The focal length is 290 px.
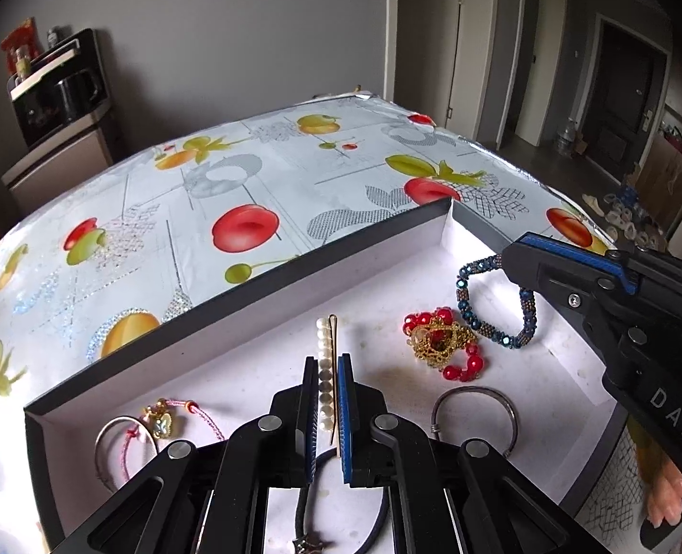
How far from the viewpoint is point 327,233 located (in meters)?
0.215

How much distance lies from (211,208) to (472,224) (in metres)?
0.212

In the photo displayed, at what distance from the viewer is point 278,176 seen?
0.897 feet

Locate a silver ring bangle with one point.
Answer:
(107, 446)

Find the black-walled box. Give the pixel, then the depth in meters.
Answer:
[243, 293], 0.132 meters

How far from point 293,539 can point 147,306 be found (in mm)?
169

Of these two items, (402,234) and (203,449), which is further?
(402,234)

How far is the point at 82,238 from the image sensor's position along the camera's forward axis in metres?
0.226

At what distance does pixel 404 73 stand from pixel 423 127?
180.6 cm

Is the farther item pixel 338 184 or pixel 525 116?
pixel 525 116

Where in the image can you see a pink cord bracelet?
(162, 418)

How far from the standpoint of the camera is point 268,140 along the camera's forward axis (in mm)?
337

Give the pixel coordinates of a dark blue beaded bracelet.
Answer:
(492, 308)

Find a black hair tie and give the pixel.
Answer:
(343, 532)

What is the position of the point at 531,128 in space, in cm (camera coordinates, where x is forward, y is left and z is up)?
(233.7, -201.3, 159.4)

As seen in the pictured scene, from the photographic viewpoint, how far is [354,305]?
0.168 metres

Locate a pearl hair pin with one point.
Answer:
(324, 355)

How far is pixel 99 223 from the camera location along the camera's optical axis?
0.240 m

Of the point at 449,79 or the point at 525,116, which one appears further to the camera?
the point at 525,116

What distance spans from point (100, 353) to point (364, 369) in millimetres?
174

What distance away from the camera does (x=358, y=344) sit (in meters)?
0.152

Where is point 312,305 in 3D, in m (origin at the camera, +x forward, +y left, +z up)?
(0.165, 0.016, -0.016)

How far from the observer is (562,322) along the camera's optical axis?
0.439 ft
